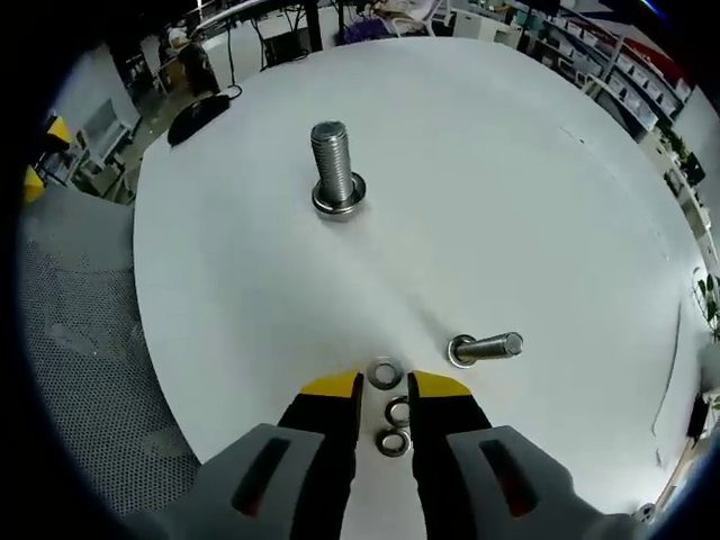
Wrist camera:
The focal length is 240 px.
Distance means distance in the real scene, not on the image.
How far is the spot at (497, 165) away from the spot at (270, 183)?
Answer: roughly 8.0 inches
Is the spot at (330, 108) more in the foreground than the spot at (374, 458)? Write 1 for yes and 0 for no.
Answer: 0
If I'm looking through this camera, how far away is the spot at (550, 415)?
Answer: roughly 4.2 inches
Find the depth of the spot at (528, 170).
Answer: roughly 7.4 inches
